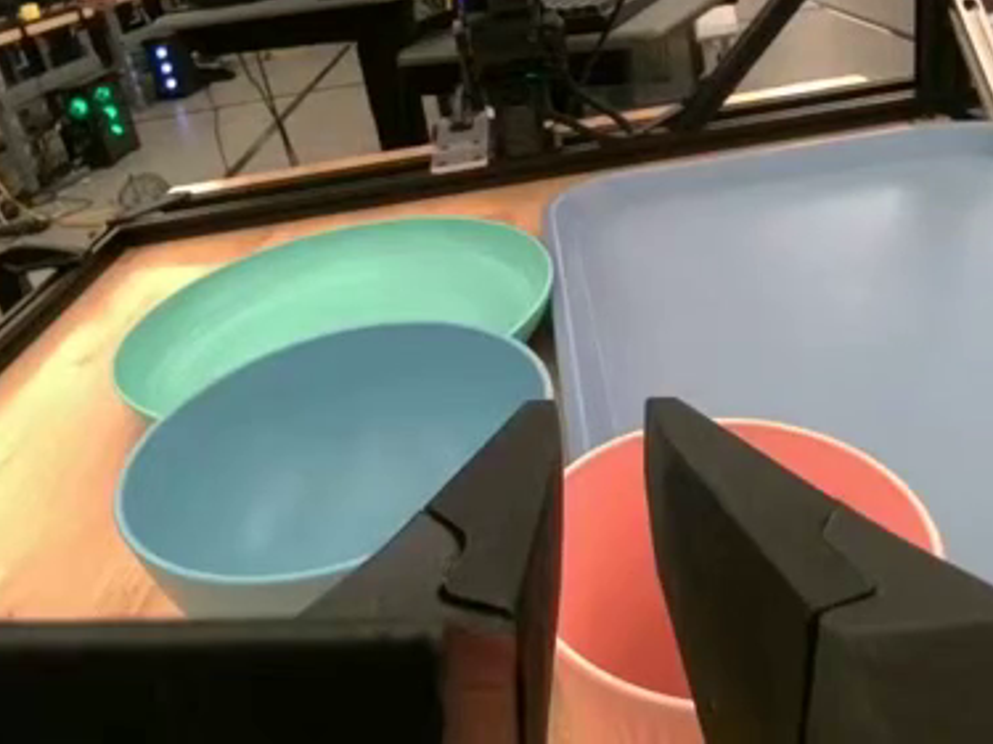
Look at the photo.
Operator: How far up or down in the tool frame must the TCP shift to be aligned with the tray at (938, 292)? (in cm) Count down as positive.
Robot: +10.7
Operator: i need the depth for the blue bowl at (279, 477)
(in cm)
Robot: 37.2
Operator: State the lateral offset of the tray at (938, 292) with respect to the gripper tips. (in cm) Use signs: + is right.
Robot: +21.6
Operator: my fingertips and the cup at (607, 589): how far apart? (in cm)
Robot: 11.6
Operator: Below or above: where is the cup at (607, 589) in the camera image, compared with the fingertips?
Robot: below
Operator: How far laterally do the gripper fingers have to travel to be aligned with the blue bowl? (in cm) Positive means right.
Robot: -11.2
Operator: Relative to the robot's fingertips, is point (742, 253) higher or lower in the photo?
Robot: higher
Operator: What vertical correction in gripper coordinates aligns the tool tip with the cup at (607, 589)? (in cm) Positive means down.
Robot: +8.8
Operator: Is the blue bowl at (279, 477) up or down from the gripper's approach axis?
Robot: down
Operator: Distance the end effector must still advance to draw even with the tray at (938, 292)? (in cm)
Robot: 33.0
